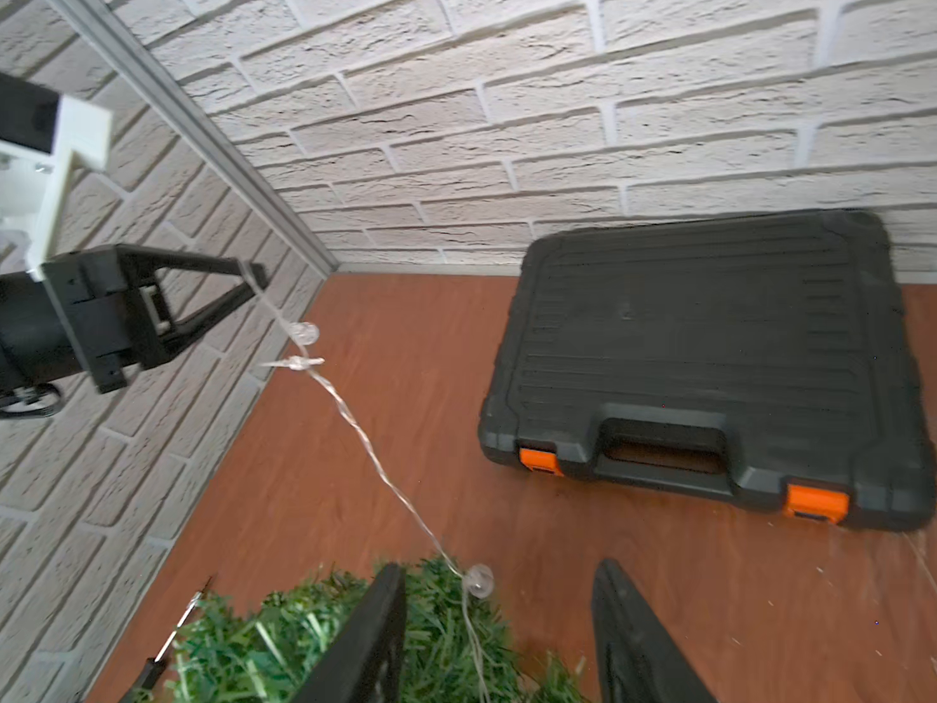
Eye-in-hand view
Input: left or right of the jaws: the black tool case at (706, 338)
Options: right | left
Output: right
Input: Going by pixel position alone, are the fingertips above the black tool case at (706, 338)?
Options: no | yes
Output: no
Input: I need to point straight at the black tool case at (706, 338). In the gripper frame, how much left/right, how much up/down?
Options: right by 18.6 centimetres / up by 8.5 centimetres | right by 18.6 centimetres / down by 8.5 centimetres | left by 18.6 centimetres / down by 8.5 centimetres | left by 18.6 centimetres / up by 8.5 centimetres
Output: right by 18.6 centimetres / down by 8.5 centimetres
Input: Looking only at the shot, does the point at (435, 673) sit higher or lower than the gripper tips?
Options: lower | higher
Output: lower
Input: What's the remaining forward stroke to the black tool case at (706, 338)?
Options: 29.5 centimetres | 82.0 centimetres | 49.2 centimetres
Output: 29.5 centimetres
